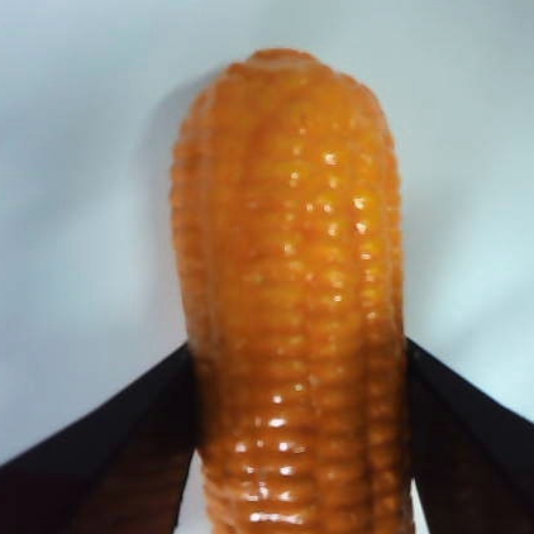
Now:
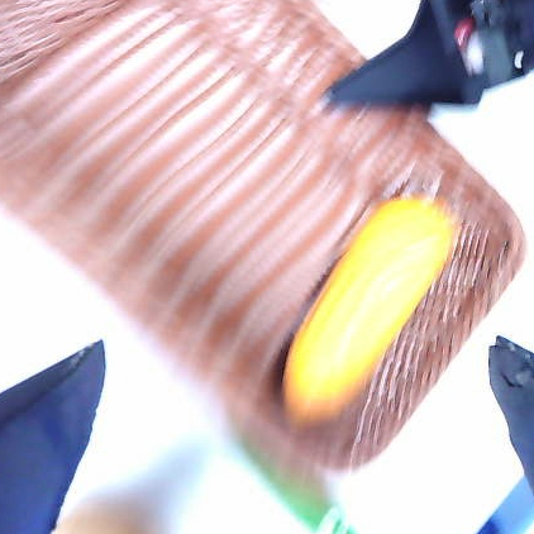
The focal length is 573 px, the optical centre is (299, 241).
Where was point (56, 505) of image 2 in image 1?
on the gripper
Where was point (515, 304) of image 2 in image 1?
out of view
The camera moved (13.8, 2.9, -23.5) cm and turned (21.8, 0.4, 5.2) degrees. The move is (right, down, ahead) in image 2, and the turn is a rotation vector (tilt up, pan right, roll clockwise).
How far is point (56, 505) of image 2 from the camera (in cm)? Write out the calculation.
Same point in image 1: it moves with the camera, so can't triangulate
Depth ~ 7.1 cm
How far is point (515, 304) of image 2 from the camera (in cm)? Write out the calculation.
Same point in image 1: out of view, so can't triangulate
Depth ~ 41.5 cm
